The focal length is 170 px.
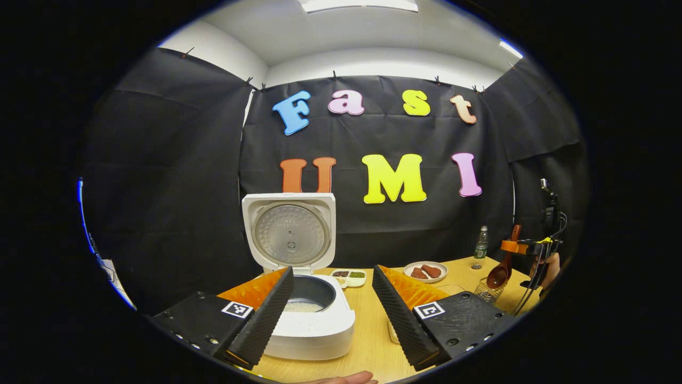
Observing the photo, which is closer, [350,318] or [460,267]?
[350,318]

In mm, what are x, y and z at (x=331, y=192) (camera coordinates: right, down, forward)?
(-45, -15, 861)

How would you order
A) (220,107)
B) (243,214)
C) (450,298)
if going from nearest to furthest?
(450,298)
(243,214)
(220,107)

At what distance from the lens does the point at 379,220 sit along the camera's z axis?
822mm

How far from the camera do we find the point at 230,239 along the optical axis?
74.6cm

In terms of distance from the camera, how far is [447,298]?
64 millimetres

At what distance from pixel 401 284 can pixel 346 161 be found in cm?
81.7

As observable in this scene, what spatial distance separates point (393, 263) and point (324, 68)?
1.978m

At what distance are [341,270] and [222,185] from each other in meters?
0.766

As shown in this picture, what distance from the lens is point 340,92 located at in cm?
89.7

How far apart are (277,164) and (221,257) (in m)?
0.668

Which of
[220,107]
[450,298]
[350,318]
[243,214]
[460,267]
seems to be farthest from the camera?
[220,107]

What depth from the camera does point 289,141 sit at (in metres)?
0.914

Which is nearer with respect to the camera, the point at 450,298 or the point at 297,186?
the point at 450,298

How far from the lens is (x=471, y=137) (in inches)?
28.67

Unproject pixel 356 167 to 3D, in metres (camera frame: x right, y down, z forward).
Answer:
(0.084, -0.159, 0.864)

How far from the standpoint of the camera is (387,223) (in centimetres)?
81.4

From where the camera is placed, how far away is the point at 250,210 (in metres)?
0.362

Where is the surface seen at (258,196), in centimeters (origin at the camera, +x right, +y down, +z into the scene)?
(-19.3, 0.3, 37.1)

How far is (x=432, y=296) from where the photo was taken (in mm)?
78

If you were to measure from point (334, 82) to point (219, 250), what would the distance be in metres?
1.342

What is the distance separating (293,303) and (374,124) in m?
0.987

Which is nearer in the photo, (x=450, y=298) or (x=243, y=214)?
(x=450, y=298)
